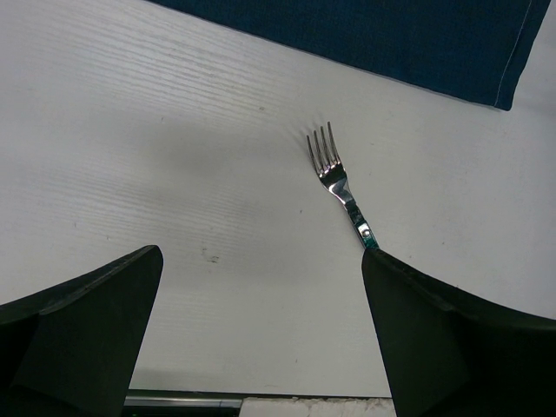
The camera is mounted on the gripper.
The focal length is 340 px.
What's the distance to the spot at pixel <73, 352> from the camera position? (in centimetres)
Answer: 8.5 cm.
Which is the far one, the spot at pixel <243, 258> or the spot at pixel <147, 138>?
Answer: The spot at pixel <243, 258>.
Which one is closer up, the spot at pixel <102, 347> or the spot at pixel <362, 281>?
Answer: The spot at pixel <102, 347>.
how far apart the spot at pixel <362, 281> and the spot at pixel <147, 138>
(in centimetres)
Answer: 23.3 cm.
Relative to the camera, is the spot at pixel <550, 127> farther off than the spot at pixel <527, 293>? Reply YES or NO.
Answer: NO.
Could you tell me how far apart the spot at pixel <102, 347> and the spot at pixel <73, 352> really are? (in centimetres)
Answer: 1.5 cm.
